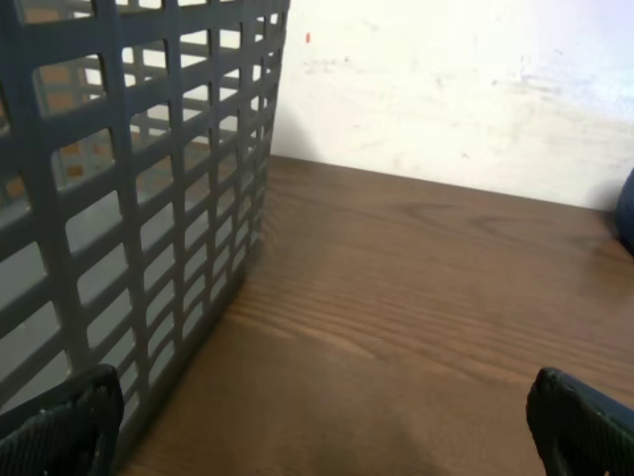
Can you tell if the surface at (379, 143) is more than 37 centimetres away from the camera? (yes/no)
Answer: Yes.
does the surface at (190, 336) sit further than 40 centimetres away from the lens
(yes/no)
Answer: No.
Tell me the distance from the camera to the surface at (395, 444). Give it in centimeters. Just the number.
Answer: 26.0
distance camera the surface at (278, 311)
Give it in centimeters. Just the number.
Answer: 35.1
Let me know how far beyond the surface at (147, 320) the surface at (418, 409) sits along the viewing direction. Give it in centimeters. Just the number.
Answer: 7.5
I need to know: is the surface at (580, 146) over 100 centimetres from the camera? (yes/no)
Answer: No.
